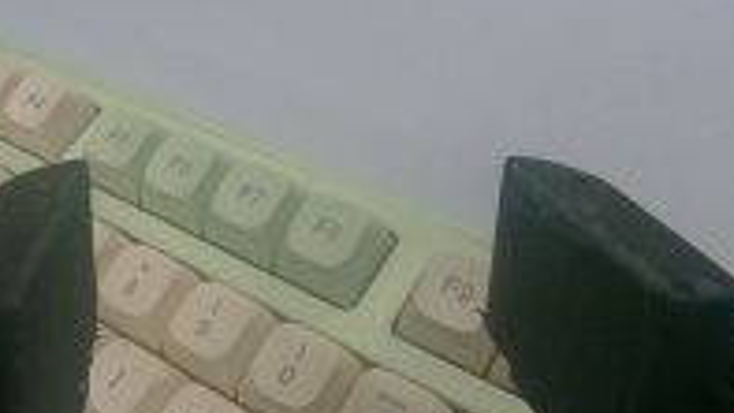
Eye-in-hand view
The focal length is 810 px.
Question: Please report the distance between the lens and the surface at x=266, y=169. Give it in centimetres. No need to be exact. Return JSON.
Answer: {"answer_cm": 17}

Question: Please report the distance between the lens and the surface at x=188, y=284. Give it in centimetres. No need to be exact. Return JSON.
Answer: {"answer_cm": 16}

Question: Please report the distance between the lens and the surface at x=631, y=370. Give it in centimetres. No need to be exact. Return JSON.
Answer: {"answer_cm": 8}

